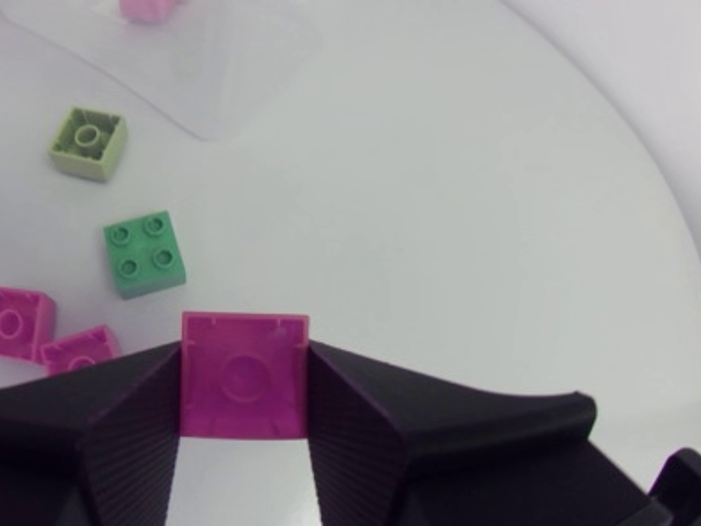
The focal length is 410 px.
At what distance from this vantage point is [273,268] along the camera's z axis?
198mm

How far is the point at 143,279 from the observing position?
0.508 ft

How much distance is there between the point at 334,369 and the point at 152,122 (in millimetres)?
192

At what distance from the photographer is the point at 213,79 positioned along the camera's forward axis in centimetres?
22.1

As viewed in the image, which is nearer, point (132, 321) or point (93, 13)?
point (132, 321)

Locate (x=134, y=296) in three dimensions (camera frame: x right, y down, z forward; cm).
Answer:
(-9.8, 1.7, 16.7)

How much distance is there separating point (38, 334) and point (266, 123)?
169 mm

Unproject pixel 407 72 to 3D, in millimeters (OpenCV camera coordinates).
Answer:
(50, -143, 286)

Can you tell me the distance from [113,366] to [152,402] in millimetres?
10

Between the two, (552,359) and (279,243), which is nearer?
(279,243)

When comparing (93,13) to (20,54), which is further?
(93,13)

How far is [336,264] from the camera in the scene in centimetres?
21.1

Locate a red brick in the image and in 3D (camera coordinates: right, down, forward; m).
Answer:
(243, 371), at (-0.025, 0.026, 0.092)

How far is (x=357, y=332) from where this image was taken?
8.02 inches

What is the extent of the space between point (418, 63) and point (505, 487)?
315 millimetres

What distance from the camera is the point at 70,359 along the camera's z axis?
13.2 cm

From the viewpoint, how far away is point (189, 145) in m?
0.204

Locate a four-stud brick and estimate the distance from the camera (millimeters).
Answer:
(143, 250), 159 millimeters

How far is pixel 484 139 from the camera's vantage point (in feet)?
0.949
